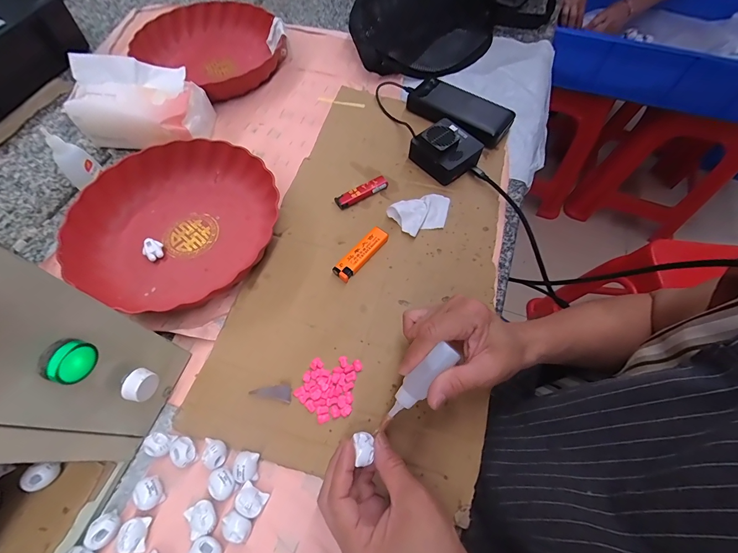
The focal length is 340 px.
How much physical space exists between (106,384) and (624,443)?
0.397 m

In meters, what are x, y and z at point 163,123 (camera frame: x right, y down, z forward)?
(-0.276, -0.206, 0.459)

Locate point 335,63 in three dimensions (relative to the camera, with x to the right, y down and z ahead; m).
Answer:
(-0.058, -0.370, 0.593)

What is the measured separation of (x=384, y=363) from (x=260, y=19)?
0.653 m

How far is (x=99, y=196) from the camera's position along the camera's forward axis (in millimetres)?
433

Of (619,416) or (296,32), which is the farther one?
(296,32)

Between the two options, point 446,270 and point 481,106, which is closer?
point 446,270

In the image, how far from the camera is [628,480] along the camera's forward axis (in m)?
0.234

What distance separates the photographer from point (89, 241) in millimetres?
414

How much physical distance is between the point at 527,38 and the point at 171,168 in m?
0.693

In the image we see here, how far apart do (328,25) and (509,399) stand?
740mm

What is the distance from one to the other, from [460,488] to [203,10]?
856 mm

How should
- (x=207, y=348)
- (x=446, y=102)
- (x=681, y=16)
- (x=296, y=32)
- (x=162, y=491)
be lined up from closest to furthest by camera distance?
1. (x=162, y=491)
2. (x=207, y=348)
3. (x=446, y=102)
4. (x=296, y=32)
5. (x=681, y=16)

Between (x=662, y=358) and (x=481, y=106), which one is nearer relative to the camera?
(x=662, y=358)

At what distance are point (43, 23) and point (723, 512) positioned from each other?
0.980 meters

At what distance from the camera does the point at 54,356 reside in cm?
21.4

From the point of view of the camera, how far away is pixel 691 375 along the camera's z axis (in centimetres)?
23.2

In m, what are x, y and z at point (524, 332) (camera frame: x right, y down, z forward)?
(0.144, 0.052, 0.315)

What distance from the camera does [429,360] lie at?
27.0cm

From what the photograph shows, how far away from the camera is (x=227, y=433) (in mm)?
334

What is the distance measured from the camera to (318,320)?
381 mm

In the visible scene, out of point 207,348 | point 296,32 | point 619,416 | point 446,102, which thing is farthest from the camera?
point 296,32

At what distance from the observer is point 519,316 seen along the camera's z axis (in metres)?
1.213
